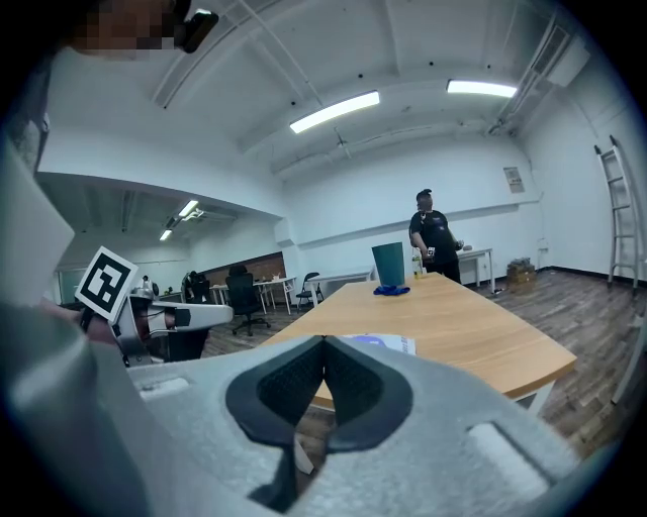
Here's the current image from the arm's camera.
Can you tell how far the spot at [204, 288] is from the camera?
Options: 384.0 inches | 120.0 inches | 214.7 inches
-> 120.0 inches
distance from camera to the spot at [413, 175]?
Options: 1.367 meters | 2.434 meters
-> 2.434 meters
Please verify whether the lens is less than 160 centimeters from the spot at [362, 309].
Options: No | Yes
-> Yes
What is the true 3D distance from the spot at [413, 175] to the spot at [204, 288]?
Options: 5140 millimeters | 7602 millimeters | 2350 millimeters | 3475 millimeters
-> 5140 millimeters
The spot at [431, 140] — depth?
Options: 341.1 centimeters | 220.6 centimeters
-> 220.6 centimeters
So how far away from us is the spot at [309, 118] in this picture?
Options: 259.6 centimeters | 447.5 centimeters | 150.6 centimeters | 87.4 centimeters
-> 150.6 centimeters
